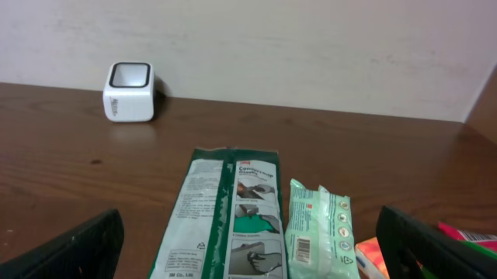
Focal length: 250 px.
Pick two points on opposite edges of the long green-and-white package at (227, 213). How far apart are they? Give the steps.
Real span ≈ 12.9 cm
Endpoints: (172, 213), (281, 213)
Span in pixels = 281 - 172 = 109 px
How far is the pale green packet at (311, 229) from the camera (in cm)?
29.6
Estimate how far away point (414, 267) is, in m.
0.074
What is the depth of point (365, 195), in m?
0.367
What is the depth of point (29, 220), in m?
0.283
